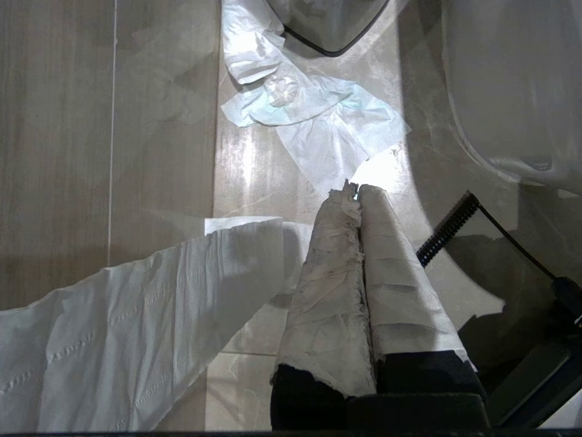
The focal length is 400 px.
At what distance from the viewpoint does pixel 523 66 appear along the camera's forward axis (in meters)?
0.394

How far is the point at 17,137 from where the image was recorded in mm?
233

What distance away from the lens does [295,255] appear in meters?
0.595

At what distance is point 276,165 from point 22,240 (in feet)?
1.311

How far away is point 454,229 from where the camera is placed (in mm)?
575

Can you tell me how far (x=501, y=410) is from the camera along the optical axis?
39.0 centimetres

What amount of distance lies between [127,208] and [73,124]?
3.96 inches

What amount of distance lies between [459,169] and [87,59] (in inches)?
19.43

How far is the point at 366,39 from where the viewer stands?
58.5 centimetres

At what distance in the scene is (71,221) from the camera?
0.951 feet

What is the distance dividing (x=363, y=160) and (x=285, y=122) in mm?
131

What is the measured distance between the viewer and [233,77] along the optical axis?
596 mm

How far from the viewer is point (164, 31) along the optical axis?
0.419 meters

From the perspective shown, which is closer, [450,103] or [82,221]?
[82,221]

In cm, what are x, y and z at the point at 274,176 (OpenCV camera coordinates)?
(-2.3, -6.3, 60.7)

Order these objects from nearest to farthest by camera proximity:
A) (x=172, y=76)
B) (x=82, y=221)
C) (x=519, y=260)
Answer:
(x=82, y=221), (x=172, y=76), (x=519, y=260)

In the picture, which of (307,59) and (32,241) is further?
(307,59)

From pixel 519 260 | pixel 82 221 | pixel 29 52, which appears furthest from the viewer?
pixel 519 260

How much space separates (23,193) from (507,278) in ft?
1.958

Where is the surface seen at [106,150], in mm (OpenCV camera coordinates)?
(-148, -54, 326)

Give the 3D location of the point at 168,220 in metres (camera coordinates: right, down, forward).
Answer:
(-0.140, 0.002, 0.463)

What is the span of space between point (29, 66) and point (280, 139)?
390 mm

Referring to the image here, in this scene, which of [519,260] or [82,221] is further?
[519,260]
